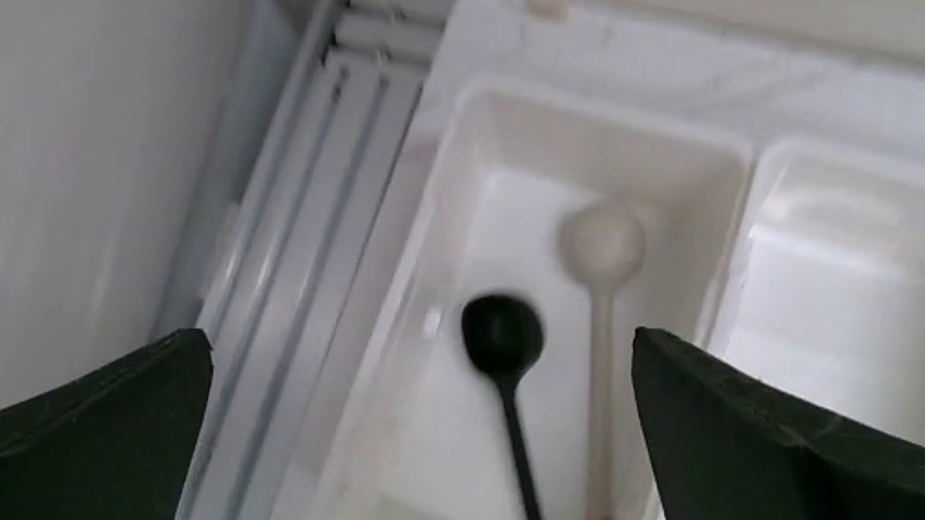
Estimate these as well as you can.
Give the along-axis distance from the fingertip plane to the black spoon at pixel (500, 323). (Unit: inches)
About 5.2 in.
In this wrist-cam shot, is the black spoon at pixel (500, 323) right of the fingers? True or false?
True.
